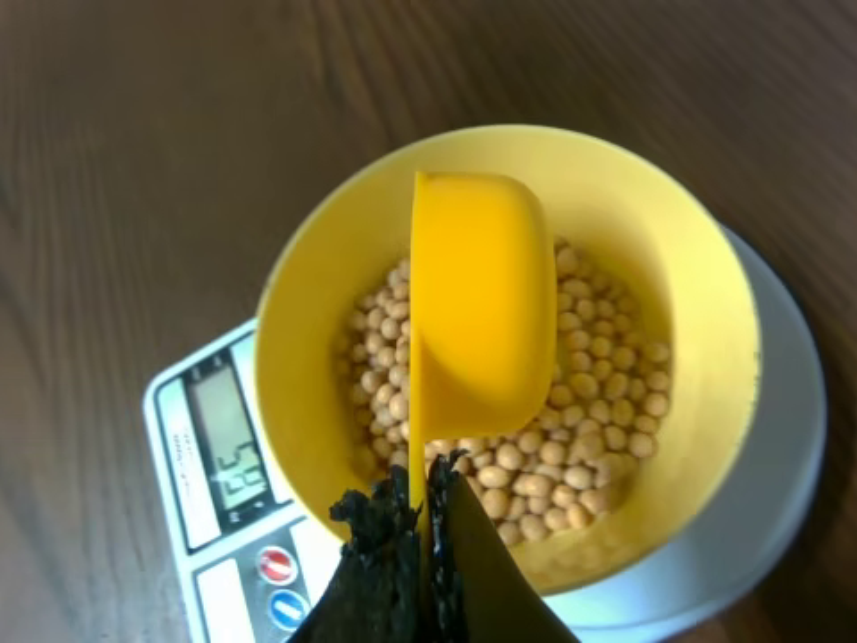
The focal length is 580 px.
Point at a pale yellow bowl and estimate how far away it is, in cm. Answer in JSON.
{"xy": [622, 211], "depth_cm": 15.9}
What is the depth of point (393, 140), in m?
0.277
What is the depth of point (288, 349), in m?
0.161
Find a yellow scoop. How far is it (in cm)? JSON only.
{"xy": [484, 306], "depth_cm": 11.2}
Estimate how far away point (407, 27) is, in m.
0.305
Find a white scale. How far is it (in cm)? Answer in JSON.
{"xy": [254, 551], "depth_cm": 19.4}
